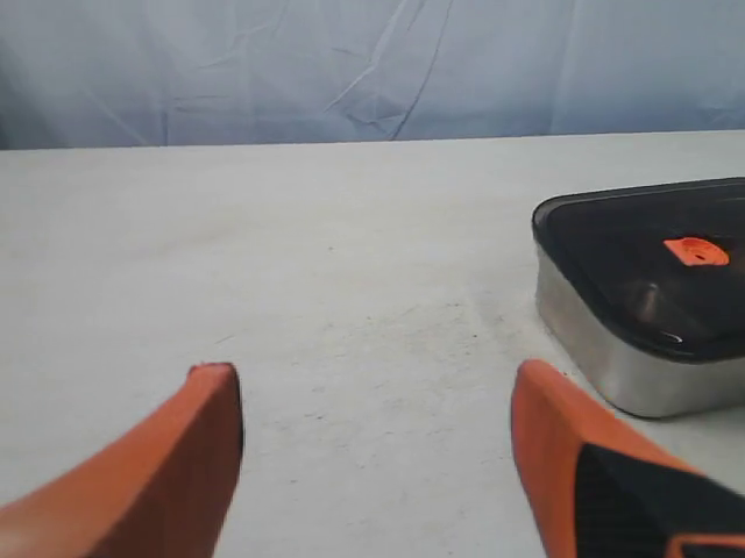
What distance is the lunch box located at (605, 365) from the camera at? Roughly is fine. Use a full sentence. The range from the camera to the lunch box is 341 millimetres.
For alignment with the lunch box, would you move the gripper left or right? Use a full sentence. In this image, the lunch box sits on the gripper's right.
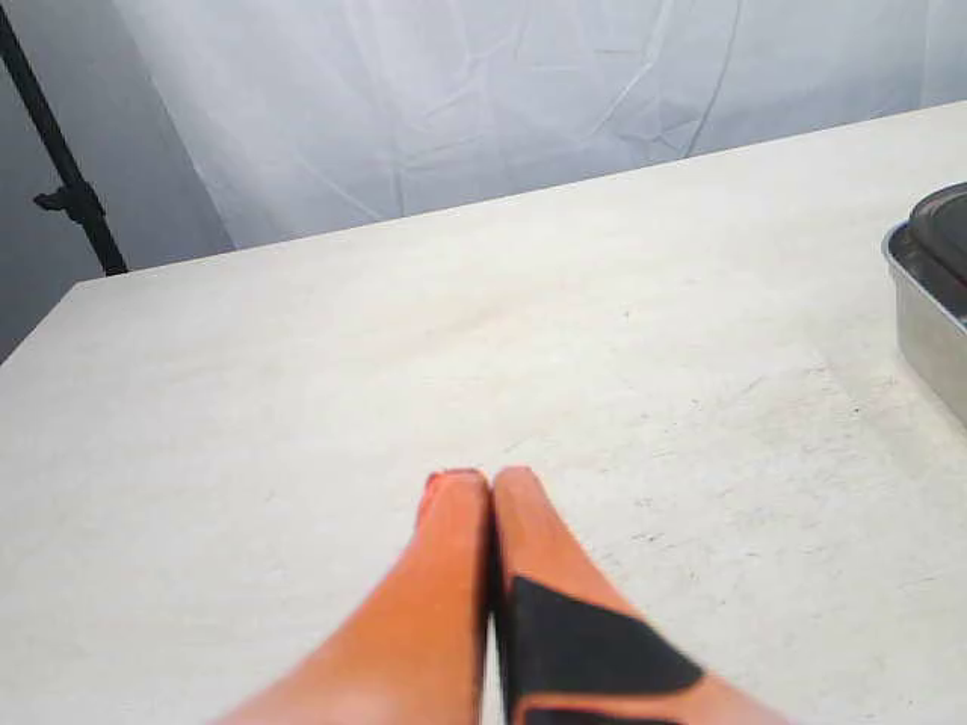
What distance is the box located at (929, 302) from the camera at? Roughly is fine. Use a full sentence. The range from the camera to the box located at (929, 302) is 339 millimetres.
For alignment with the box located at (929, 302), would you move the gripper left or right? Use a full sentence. In this image, the box located at (929, 302) sits on the gripper's right.
